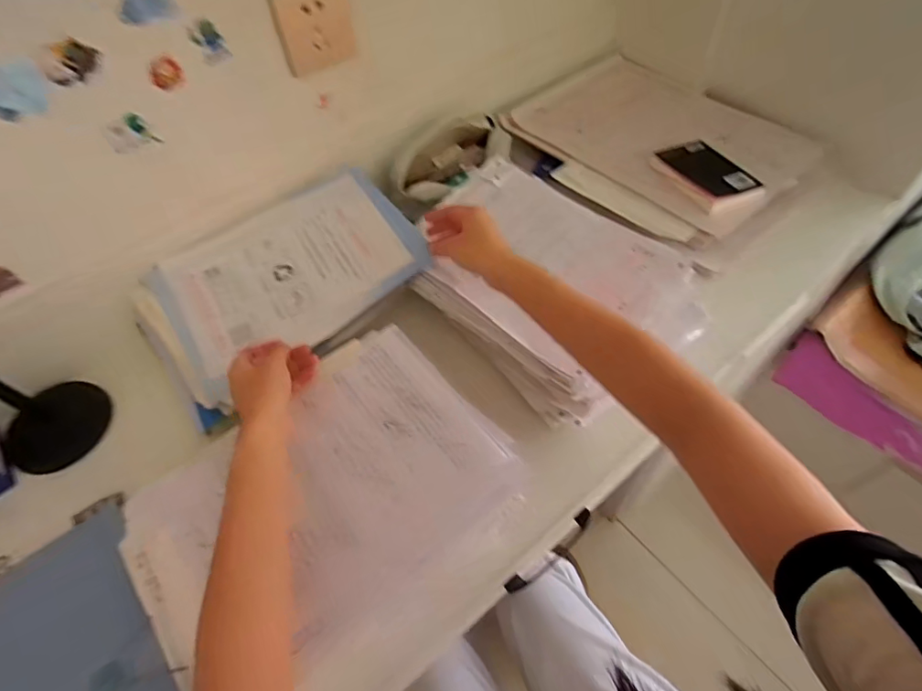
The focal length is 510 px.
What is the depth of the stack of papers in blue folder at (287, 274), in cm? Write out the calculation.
Opposite edges: (183, 378), (416, 227)
Actual size ≈ 32.6 cm
Size in the image = sqrt((416 - 183)^2 + (378 - 227)^2) = 278 px
Depth = focal length * actual size / size in the image = 510 * 32.6 / 278 = 59.8 cm
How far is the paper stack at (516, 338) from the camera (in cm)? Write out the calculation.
Opposite edges: (494, 158), (685, 349)
Actual size ≈ 31.6 cm
Size in the image = sqrt((685 - 494)^2 + (349 - 158)^2) = 270 px
Depth = focal length * actual size / size in the image = 510 * 31.6 / 270 = 59.7 cm
